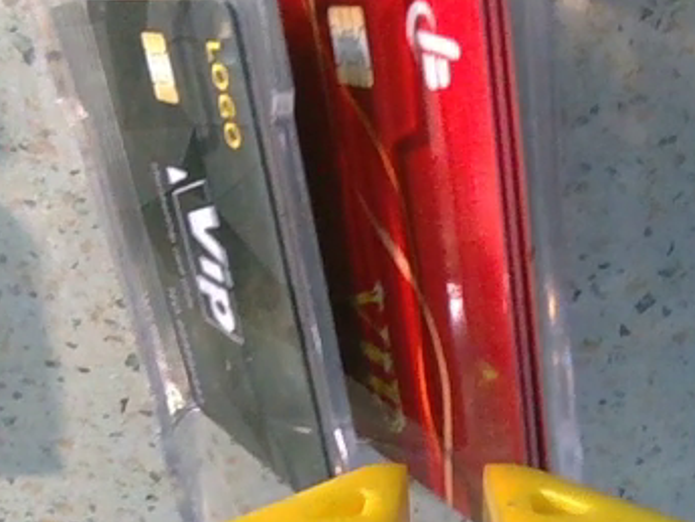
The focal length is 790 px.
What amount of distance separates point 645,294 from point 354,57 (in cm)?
9.0

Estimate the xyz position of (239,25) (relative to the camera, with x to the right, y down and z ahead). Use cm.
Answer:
(-1.4, -3.0, 10.0)

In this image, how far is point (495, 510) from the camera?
0.256 feet

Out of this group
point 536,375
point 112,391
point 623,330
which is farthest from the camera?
point 112,391

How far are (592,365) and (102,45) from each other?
0.118 m

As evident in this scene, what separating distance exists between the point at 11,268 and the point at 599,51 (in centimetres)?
13.1

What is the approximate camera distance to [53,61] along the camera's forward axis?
0.157 m

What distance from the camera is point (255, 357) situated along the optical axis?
134 millimetres

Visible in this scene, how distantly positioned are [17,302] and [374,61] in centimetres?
11.5

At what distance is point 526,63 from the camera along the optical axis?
0.279 ft

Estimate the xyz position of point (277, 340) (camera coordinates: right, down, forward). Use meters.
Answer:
(-0.010, 0.012, 0.125)

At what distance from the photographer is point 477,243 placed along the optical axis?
10.0 centimetres

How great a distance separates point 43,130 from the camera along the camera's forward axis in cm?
16.4

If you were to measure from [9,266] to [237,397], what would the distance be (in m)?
0.065

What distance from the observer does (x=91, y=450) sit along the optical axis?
197 millimetres

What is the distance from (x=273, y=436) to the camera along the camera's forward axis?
0.465 feet

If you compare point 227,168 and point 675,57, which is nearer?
point 227,168

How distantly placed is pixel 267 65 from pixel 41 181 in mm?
88

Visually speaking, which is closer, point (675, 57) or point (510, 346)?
point (510, 346)

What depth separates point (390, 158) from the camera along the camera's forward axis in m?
0.108

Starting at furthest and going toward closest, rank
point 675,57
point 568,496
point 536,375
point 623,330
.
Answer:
point 623,330, point 675,57, point 536,375, point 568,496

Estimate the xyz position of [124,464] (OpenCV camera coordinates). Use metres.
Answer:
(-0.052, 0.048, 0.198)

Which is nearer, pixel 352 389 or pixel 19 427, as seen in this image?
pixel 352 389
